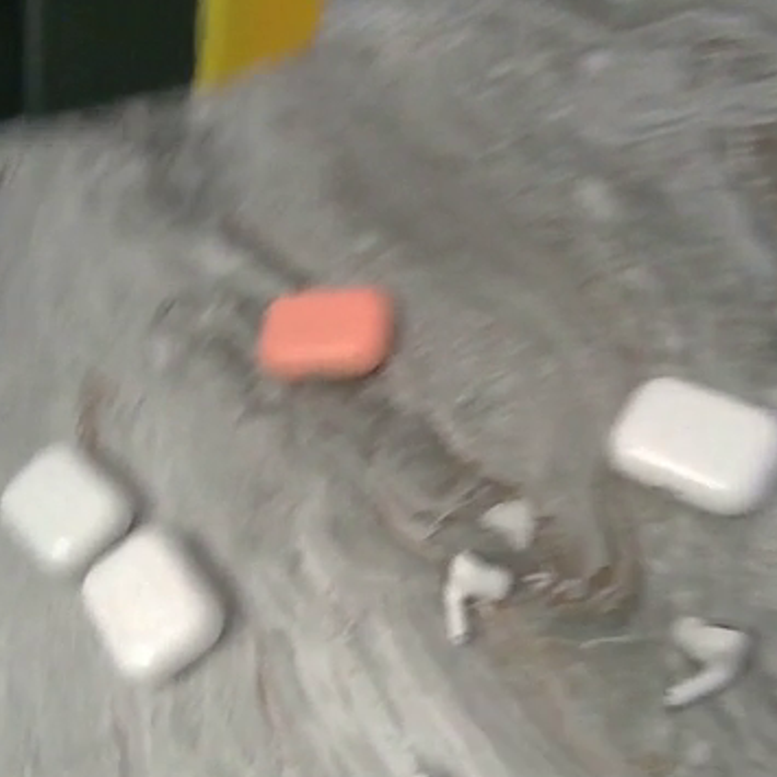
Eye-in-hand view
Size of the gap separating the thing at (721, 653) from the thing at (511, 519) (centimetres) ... 6.1
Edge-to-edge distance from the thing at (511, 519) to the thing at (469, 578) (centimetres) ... 1.5
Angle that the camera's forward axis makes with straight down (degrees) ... 40
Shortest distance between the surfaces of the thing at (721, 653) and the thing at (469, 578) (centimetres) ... 5.6
